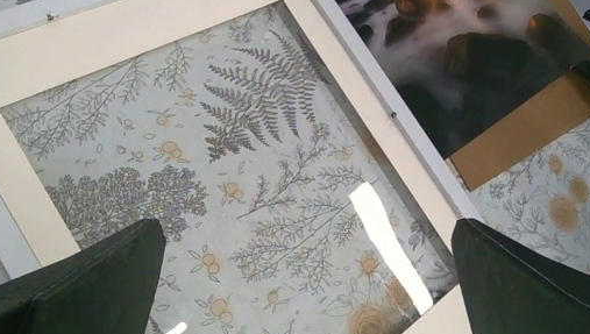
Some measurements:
Of the two, the point at (54,243) and the point at (406,130), which one is farther back?

point at (406,130)

For this image, determine the depth of the point at (234,49). [mm] Number only.

456

For this image, is the camera closer to the point at (418,140) or not, when compared with the point at (69,72)?

no

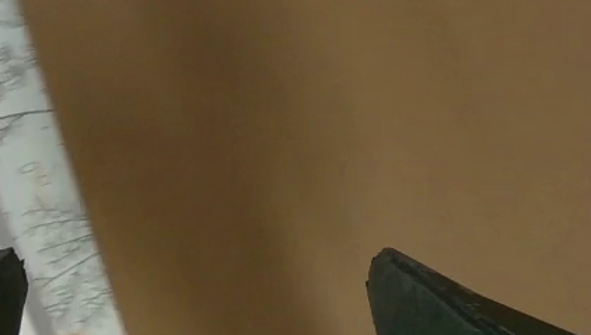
Of the two, the point at (453,327) and the point at (485,292), which one is farther back?

point at (485,292)

For this image, determine the depth of the point at (217,208). [mm] Number only.

321

For this image, is the camera closer to the point at (392,311) or not, when compared with the point at (346,80)?

yes

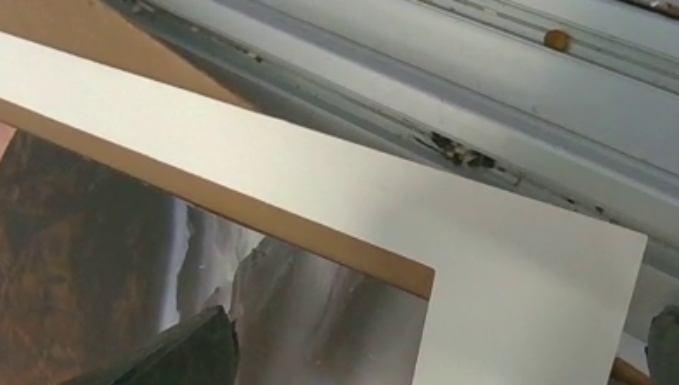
Of the two, the point at (30,358) and the point at (608,73), which one is farther back?

point at (30,358)

For this image, determine the depth of the point at (54,21). [mm] Number only.

286

For this image, is the camera closer to the point at (77,118) or not, when compared with the point at (569,233)?

no

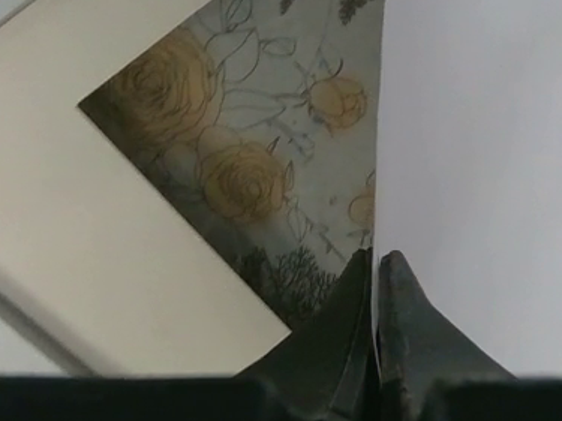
Of the two, the point at (74,155) and the point at (258,241), which one is farther back?

point at (258,241)

For this image, determine the depth of the point at (342,167). [mm] Number only.

213

For this image, is the camera closer to the point at (391,270) or not, when compared with the point at (168,249)?

yes

